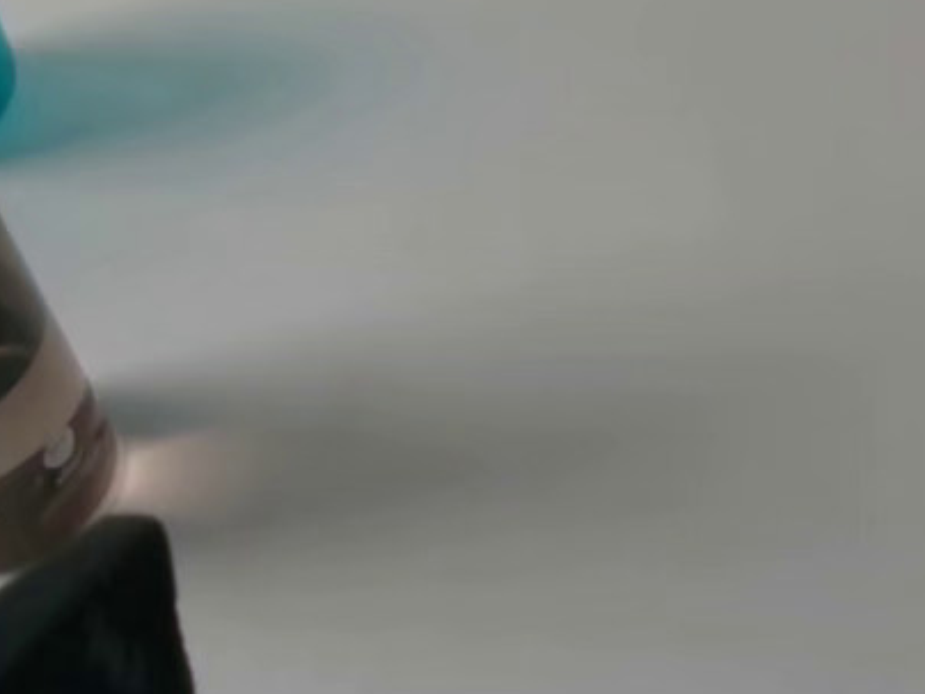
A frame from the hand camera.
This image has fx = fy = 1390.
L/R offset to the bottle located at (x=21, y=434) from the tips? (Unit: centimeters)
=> 16.2 centimeters left.
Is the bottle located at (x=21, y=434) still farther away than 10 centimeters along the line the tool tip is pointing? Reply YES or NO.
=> YES.
